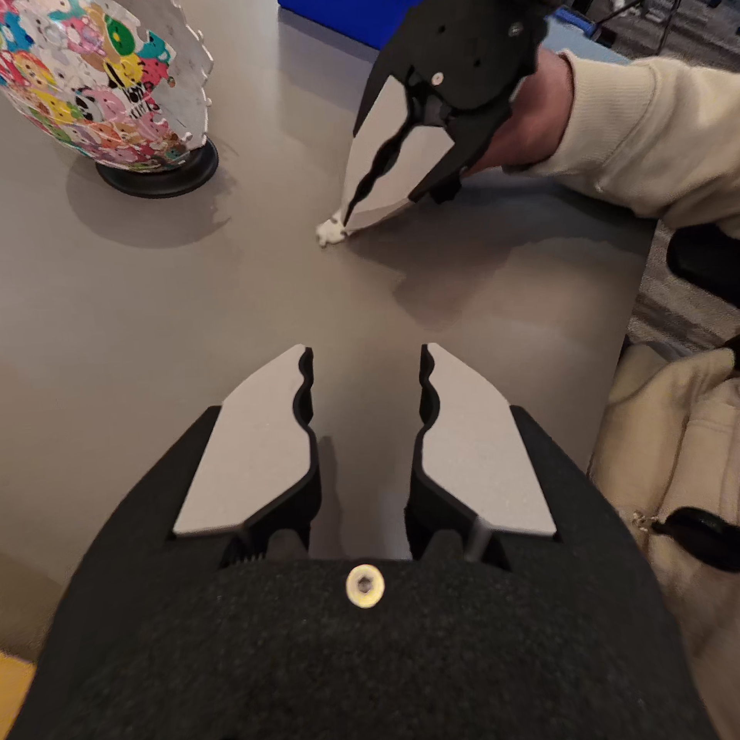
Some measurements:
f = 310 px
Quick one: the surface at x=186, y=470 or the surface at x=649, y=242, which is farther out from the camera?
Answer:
the surface at x=649, y=242
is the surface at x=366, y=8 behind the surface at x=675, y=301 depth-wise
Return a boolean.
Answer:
false
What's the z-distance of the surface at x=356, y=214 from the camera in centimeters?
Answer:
22.9 centimetres
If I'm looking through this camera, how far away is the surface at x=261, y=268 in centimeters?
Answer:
23.5 centimetres
